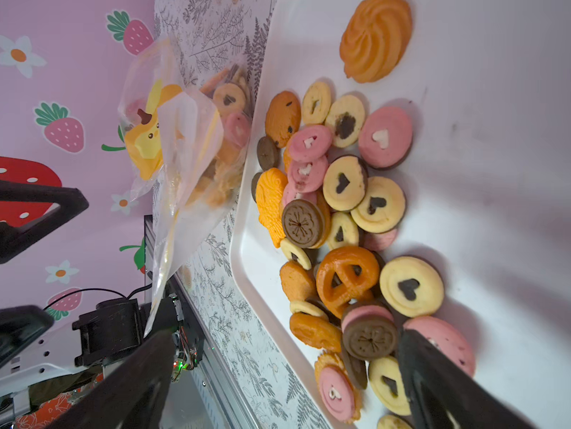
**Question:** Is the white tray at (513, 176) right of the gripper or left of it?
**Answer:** right

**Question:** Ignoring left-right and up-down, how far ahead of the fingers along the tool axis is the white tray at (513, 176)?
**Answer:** 1.4 in

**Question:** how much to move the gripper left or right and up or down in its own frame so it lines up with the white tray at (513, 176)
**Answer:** 3.8 in right, 2.1 in up

